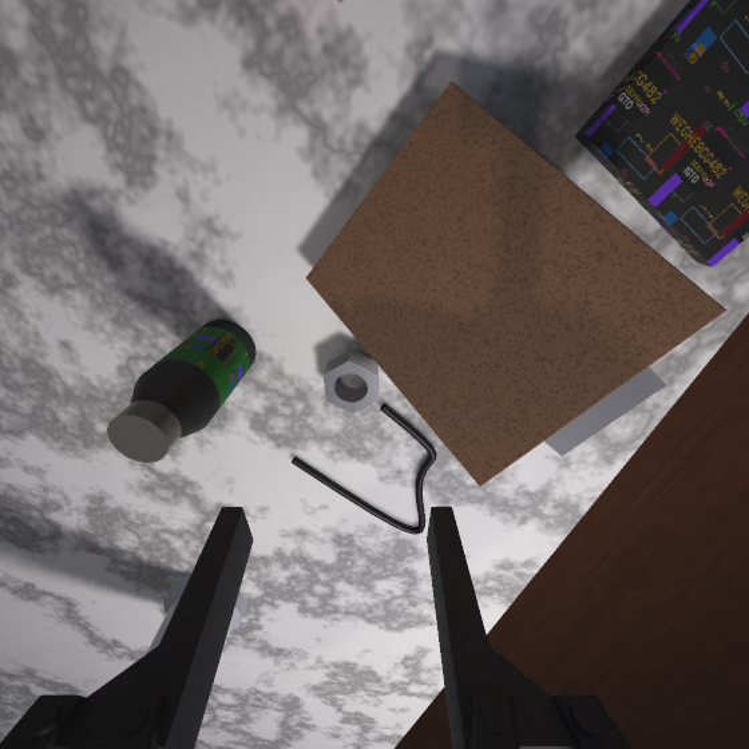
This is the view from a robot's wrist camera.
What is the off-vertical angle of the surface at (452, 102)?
57 degrees.
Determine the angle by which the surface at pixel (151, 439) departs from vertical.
90 degrees.
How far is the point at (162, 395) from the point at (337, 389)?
4.6 in.
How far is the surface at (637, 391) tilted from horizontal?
0 degrees.
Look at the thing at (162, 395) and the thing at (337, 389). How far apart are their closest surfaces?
2.2 in.
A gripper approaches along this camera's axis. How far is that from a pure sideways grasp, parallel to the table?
61 degrees.
